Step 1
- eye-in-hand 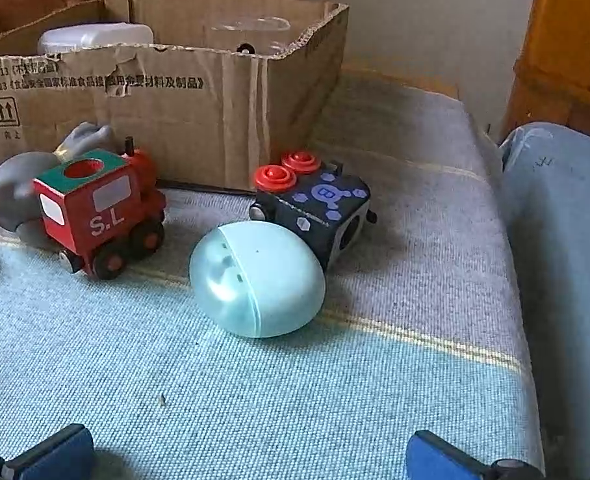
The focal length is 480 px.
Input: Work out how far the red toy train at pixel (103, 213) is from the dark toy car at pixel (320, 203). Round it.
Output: About 9 cm.
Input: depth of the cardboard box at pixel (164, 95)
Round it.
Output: About 23 cm.
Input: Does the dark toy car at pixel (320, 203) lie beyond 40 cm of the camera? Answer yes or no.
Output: No.
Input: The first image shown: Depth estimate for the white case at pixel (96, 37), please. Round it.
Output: About 33 cm.
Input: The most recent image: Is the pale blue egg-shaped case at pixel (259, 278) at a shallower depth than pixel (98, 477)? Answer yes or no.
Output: No.
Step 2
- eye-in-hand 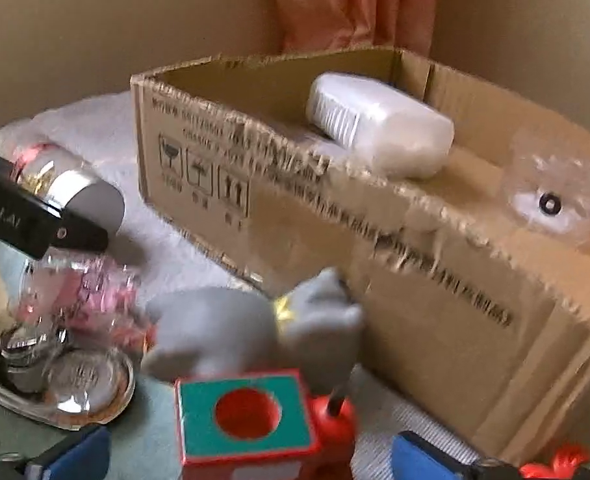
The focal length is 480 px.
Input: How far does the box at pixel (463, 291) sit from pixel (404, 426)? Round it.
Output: About 6 cm.
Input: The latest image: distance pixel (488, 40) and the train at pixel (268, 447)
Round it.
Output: About 91 cm.
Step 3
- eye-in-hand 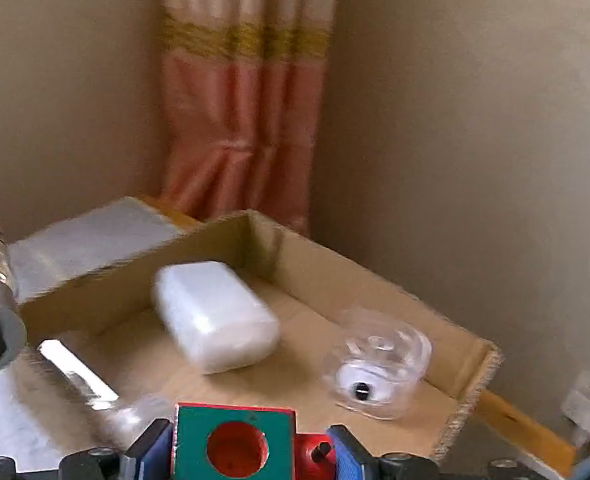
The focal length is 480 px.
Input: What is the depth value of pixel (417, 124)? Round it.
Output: About 87 cm.
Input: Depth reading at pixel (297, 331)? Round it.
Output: About 40 cm.
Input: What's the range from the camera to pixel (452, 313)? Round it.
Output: About 94 cm.
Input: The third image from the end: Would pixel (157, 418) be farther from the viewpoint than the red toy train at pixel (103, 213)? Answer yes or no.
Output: No.
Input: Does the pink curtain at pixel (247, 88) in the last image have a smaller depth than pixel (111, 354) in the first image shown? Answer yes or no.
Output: No.
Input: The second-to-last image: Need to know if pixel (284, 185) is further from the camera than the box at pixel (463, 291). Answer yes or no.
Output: Yes.
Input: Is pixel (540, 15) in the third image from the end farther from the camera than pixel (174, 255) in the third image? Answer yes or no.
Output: Yes.
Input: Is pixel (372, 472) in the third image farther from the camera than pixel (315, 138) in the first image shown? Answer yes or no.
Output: No.
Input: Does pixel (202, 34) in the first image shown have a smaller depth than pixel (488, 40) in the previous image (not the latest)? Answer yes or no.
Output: Yes.
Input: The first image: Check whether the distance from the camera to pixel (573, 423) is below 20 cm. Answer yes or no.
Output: No.
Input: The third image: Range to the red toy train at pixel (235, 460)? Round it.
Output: About 12 cm.
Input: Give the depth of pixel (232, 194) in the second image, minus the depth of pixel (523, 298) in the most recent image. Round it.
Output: -62 cm.
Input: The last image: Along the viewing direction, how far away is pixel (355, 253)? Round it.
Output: About 105 cm.
